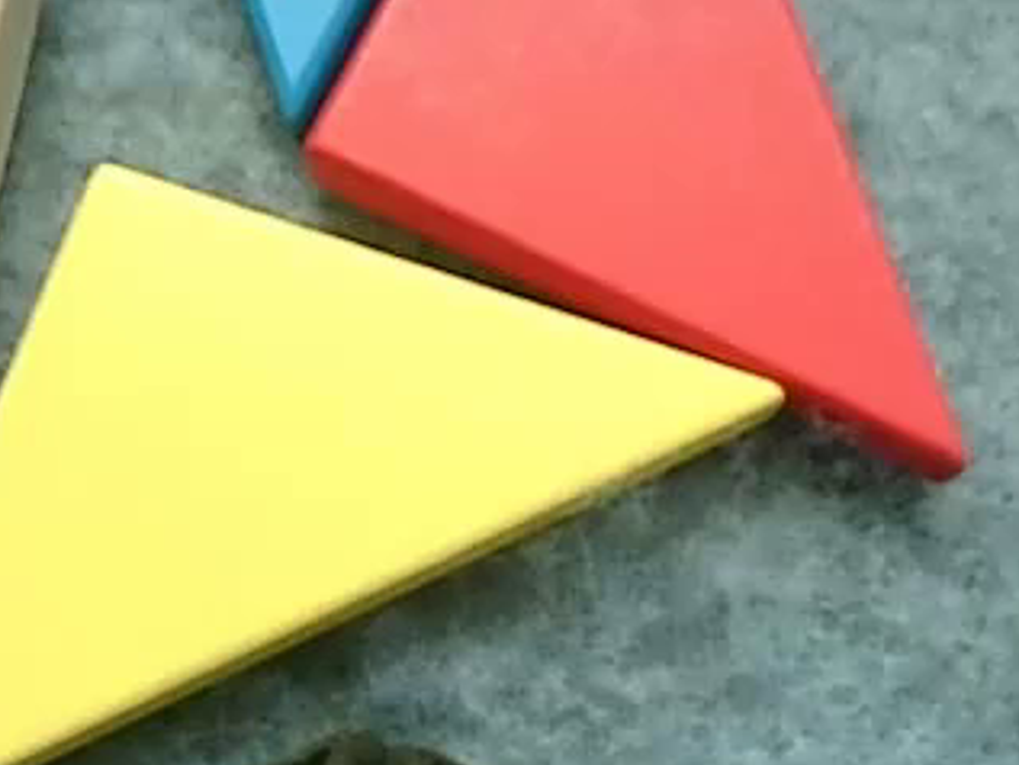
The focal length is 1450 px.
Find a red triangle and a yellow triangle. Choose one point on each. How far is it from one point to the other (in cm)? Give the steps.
Red triangle: pixel (580, 94), depth: about 13.6 cm
Yellow triangle: pixel (258, 425), depth: about 13.1 cm
Gap across the image: about 4.3 cm
Depth gap = 13.6 - 13.1 = 0.5 cm
Total distance = sqrt(gap across the image^2 + depth gap^2) = sqrt(4.3^2 + 0.5^2) = 4.3 cm
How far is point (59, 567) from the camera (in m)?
0.129
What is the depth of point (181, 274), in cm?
13.4
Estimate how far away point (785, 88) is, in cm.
13.7
